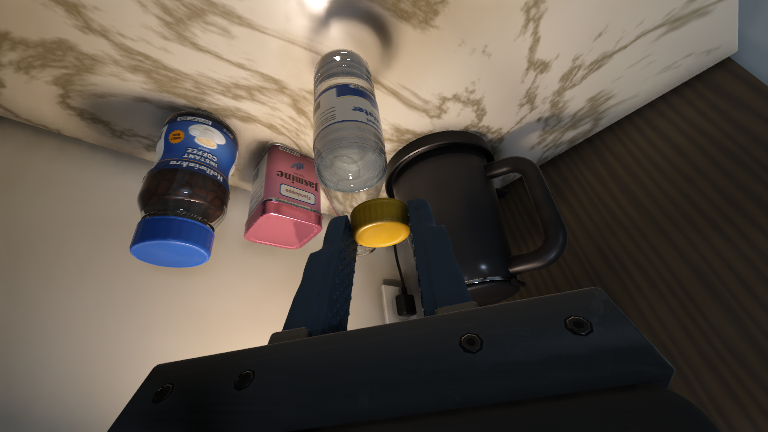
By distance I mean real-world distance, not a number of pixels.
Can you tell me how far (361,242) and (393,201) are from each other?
29mm

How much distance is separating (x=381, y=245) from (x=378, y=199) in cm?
3.0

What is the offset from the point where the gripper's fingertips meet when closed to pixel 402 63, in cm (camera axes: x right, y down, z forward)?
(2.2, -17.2, 16.2)

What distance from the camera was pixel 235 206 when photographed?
17.37 inches

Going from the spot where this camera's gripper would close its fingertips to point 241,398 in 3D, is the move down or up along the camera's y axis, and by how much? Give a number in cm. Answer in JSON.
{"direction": "down", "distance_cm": 3.5}

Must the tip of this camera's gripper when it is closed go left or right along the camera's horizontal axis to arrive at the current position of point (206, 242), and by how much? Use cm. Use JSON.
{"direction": "left", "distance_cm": 17.3}

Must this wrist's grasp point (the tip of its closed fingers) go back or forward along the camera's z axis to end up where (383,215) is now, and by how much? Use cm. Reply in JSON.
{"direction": "back", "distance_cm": 1.8}

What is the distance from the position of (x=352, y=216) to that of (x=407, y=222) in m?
0.028

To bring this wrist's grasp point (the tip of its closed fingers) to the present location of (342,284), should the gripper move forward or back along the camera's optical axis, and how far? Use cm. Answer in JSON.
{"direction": "back", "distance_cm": 3.7}

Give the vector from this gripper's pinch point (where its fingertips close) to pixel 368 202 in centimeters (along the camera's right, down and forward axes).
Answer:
(-0.6, -1.0, -1.3)

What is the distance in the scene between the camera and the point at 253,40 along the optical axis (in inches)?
10.93

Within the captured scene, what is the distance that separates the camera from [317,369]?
0.203 feet

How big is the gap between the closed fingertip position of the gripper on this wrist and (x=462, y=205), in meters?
0.238

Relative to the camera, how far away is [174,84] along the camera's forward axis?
0.304 metres

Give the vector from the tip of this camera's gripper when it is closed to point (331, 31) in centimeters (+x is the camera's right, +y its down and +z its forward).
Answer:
(-5.0, -18.3, 12.5)

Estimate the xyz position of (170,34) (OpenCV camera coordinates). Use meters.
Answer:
(-0.196, -0.167, 0.264)

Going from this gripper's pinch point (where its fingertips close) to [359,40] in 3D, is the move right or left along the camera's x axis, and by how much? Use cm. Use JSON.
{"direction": "left", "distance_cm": 2.3}

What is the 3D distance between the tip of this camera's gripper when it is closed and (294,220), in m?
0.221

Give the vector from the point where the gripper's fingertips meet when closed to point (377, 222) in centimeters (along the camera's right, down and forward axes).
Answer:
(-0.2, -0.1, -1.8)

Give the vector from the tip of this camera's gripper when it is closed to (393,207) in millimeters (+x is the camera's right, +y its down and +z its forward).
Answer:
(6, -8, -14)
